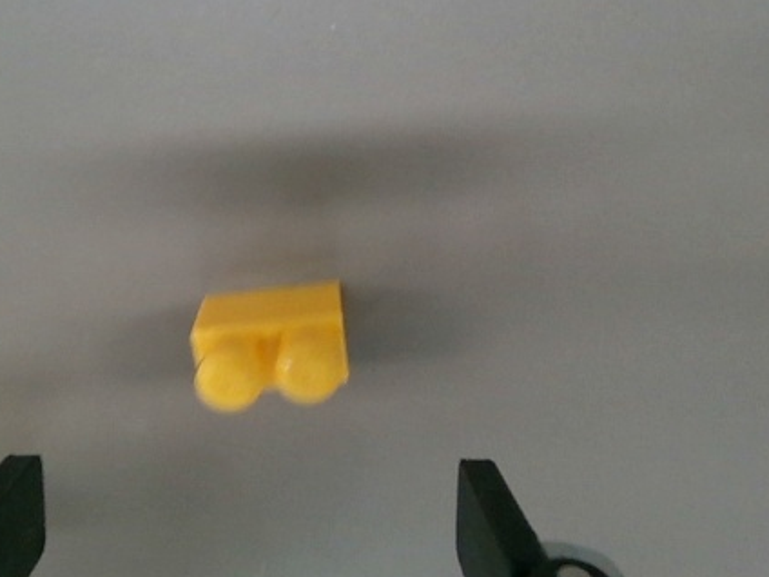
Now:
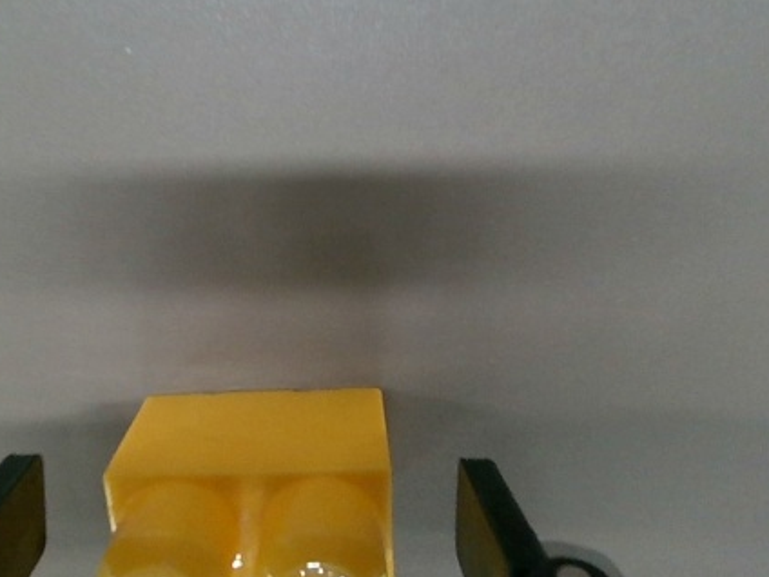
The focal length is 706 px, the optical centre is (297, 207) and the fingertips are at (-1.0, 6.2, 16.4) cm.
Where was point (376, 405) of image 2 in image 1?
[336, 290]
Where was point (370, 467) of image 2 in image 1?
[332, 317]
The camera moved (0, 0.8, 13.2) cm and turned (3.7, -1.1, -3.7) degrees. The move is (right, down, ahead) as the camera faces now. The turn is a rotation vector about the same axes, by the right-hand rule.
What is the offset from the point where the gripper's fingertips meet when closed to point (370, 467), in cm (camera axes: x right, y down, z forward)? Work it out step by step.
In image 1: (332, 317)
Lens distortion: small
Without the rotation = (332, 317) rotated by (-3.7, 1.1, 3.7) degrees = (337, 367)
Disparity in y = 367 - 467 = -100 px
Pixels from centre = 367 - 207 = 160 px
Depth = (focal length * move down - pixels from centre * move ahead) / disparity = (706 * 0.8 - 160 * 13.2) / (-100) = (564.8 - 2112) / (-100) = -1547.2 / (-100) = 15.5 cm
Right of the camera = (x - centre x) * depth / focal length = (370 - 297) * 15.5 / 706 = 1.6 cm
Down from the camera = (y - centre y) * depth / focal length = (467 - 207) * 15.5 / 706 = 5.7 cm
From the fingertips = (right, down, depth) - fingertips = (1.6, 5.7, 15.5) - (-1.0, 6.2, 16.4) = (2.6, -0.5, -0.9) cm
Between the fingers? maybe
